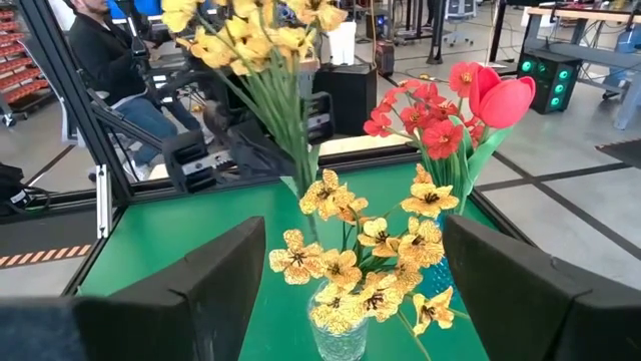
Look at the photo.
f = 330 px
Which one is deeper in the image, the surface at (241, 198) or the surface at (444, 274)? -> The surface at (241, 198) is the farther one.
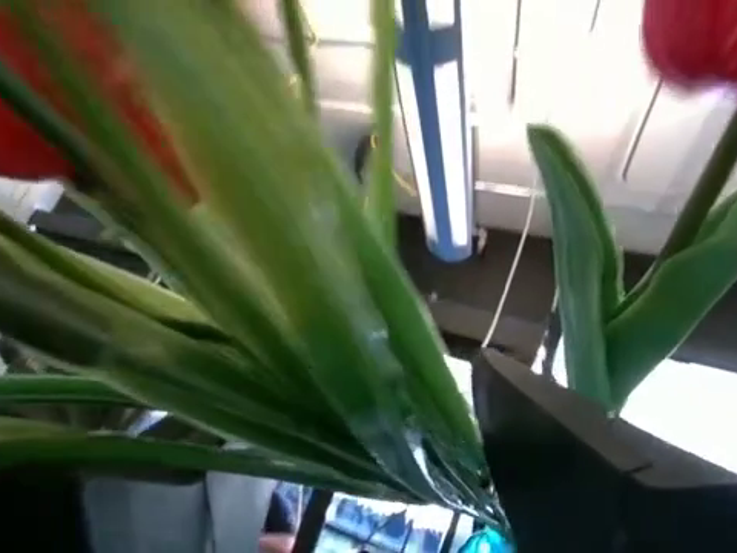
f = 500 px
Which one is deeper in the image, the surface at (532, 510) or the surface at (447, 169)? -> The surface at (447, 169) is the farther one.
